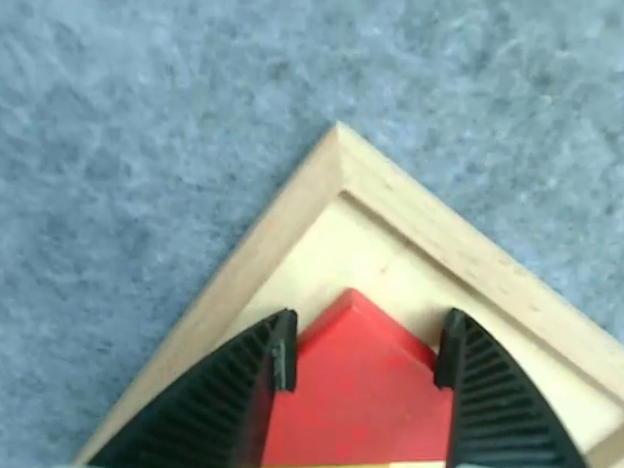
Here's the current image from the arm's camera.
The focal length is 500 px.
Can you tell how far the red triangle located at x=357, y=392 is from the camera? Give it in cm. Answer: Approximately 11.9 centimetres.
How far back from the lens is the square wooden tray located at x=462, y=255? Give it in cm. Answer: 10.8 centimetres or so.
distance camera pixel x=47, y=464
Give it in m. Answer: Pixel x=47, y=464 sits about 0.149 metres away.
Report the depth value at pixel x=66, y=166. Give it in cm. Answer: 11.3 centimetres.
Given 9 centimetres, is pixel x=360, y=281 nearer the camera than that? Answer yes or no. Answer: No.
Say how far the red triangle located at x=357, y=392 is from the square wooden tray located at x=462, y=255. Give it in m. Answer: approx 0.041 metres
